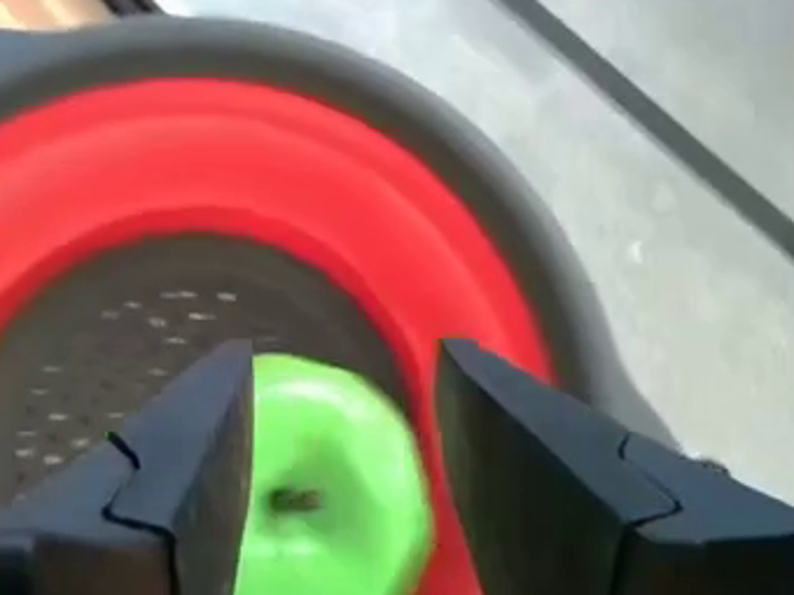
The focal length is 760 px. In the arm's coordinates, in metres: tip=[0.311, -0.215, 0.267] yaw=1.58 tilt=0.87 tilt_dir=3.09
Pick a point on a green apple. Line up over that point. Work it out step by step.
Green apple: pixel (297, 514)
Where the gripper would land: (315, 480)
Offset right in the picture: about -0.004 m
Offset up in the picture: about -0.007 m
Picture right, in the arm's axes = (cos(yaw), sin(yaw)) = (cos(1.58), sin(1.58)) = (-0.009, 1.000)
Picture up, in the arm's axes = (-sin(yaw), cos(yaw)) = (-1.000, -0.009)
Move = offset right * picture right + offset up * picture up = -0.004 * (-0.009, 1.000) + (-0.007) * (-1.000, -0.009) = (0.007, -0.004) m
Goal = tip + move = (0.311, -0.215) + (0.007, -0.004) = (0.318, -0.219) m
Distance to move = sqrt(0.007^2 + (-0.004)^2) = 0.008 m
Lined up to begin with (within 0.02 m)? 0.008 < 0.02, so yes
